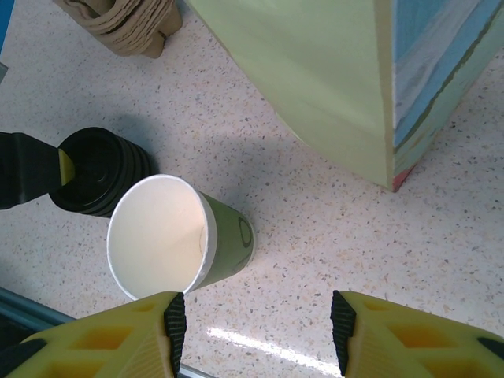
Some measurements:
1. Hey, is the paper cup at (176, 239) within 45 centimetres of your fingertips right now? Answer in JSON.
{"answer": true}
